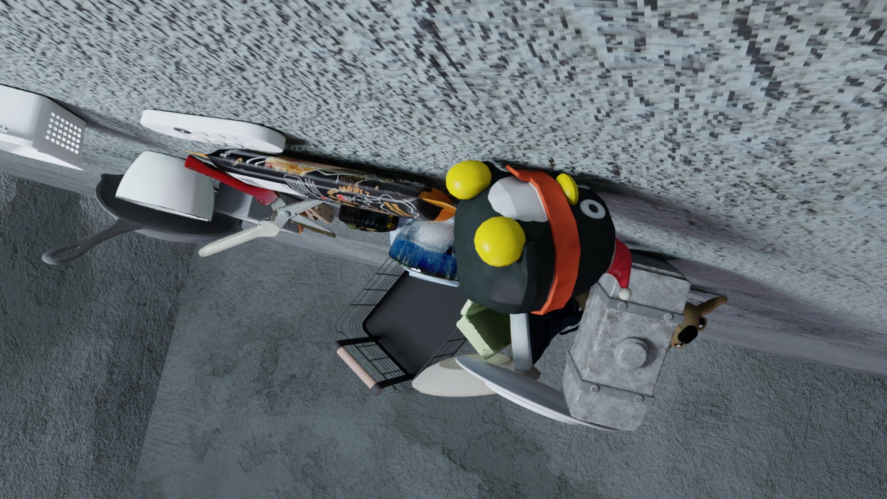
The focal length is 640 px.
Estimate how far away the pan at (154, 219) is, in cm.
84.2
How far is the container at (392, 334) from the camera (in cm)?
103.6
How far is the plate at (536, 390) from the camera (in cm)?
76.5
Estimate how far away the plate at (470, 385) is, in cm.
93.5
